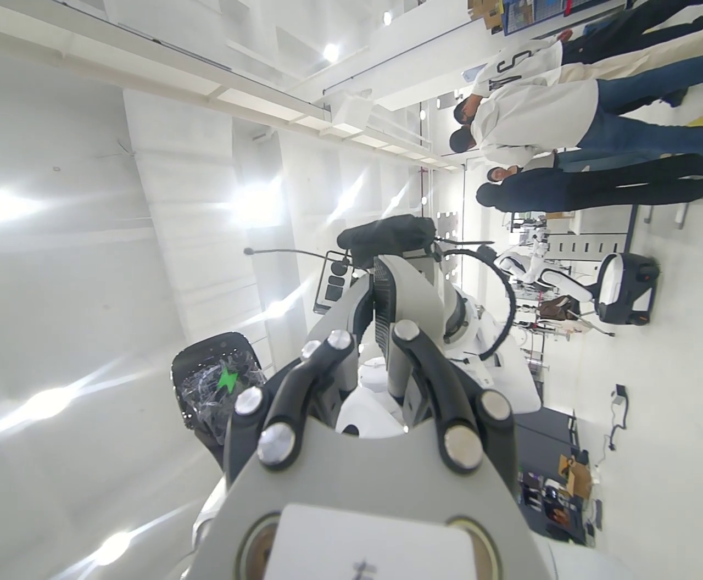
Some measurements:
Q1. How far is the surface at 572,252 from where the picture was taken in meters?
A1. 3.04

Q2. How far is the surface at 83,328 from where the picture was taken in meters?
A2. 3.53

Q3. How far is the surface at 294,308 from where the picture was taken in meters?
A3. 5.83

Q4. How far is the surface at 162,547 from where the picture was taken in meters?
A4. 4.48

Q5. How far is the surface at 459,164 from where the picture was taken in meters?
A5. 8.19

